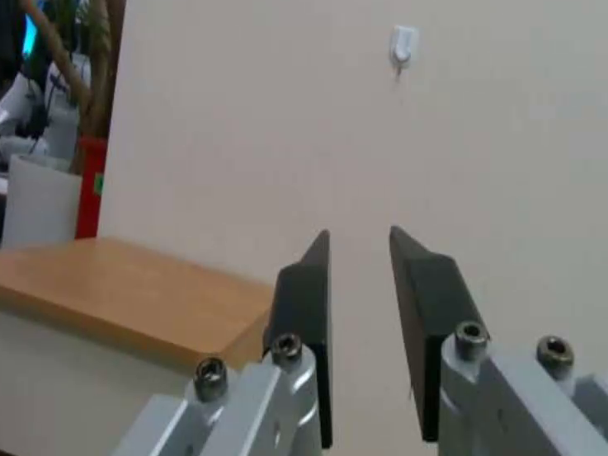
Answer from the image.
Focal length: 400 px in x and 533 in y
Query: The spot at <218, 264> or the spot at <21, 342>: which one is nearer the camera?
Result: The spot at <21, 342>.
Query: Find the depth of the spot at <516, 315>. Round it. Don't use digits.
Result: Twenty-eight inches.
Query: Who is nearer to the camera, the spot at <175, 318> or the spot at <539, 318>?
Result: The spot at <175, 318>.
